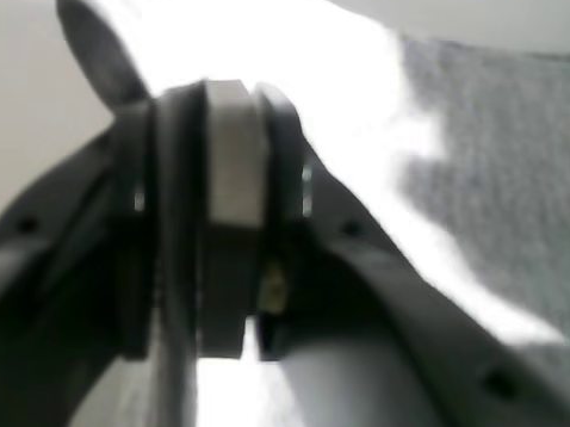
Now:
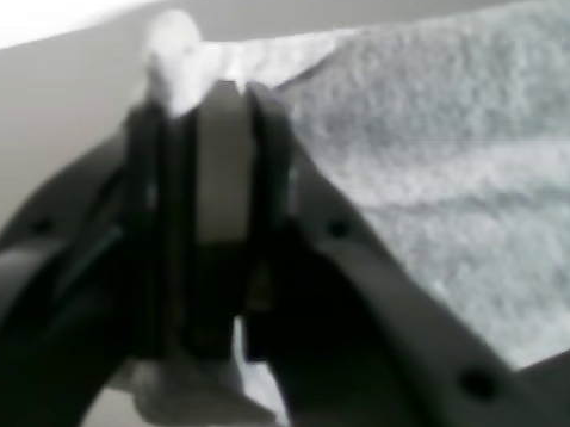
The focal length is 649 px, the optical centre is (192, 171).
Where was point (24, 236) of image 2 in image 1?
on the gripper
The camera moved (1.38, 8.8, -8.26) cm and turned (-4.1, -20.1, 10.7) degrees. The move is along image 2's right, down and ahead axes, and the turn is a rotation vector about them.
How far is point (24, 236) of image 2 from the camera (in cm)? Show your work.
Match in image 1: it moves with the camera, so can't triangulate
Estimated depth ~ 8.7 cm
